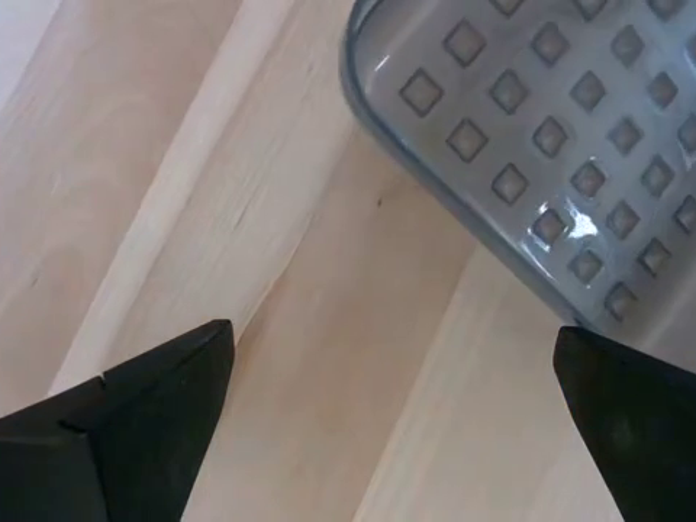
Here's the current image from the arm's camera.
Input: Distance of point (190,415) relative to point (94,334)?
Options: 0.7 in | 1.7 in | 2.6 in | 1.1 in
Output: 2.6 in
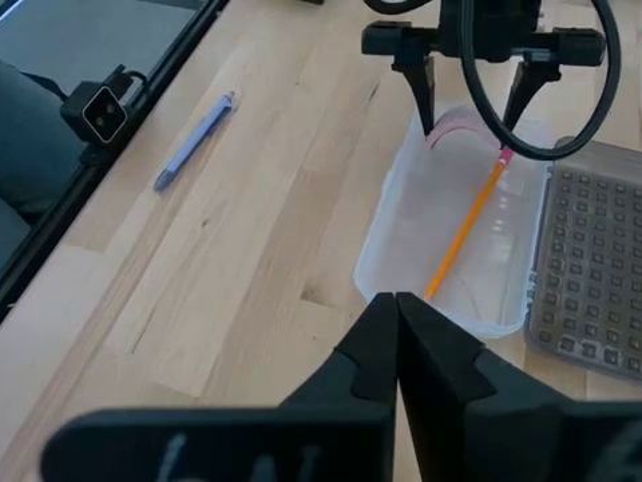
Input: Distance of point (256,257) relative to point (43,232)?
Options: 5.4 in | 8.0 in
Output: 8.0 in
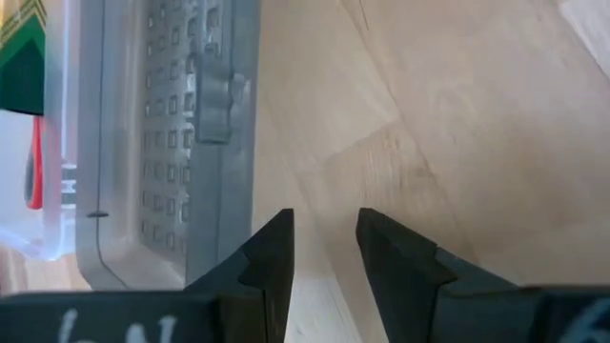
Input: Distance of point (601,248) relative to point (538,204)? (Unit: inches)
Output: 0.6 in.
